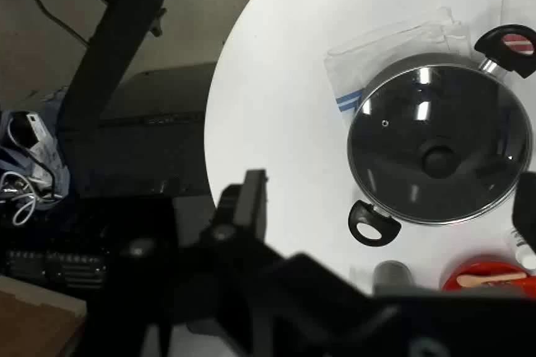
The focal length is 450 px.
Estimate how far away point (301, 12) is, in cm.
71.7
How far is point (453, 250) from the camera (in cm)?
84.6
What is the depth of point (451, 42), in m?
0.68
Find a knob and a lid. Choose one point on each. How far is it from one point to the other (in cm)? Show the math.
Knob: pixel (439, 160), depth ≈ 59.4 cm
Lid: pixel (451, 109), depth ≈ 61.8 cm
Gap across the image ≈ 7.2 cm
Depth gap = 61.8 - 59.4 = 2.4 cm
Total distance = sqrt(gap across the image^2 + depth gap^2) = sqrt(7.2^2 + 2.4^2) = 7.6 cm
